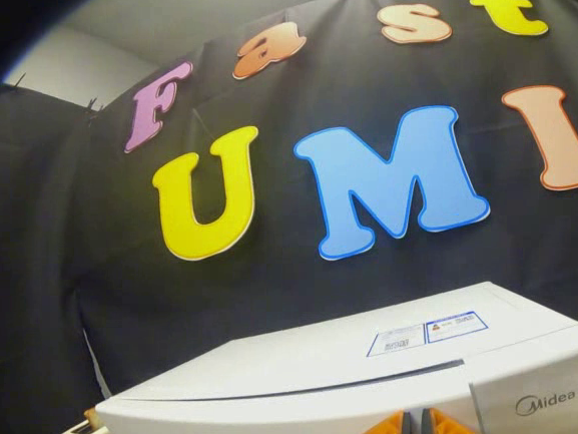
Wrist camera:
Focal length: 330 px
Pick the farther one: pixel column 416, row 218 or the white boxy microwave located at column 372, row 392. Pixel column 416, row 218.
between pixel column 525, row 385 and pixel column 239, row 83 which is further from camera Pixel column 239, row 83.
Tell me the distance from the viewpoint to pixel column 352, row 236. 59.9 cm.
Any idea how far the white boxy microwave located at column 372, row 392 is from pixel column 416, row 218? 47.3 cm.
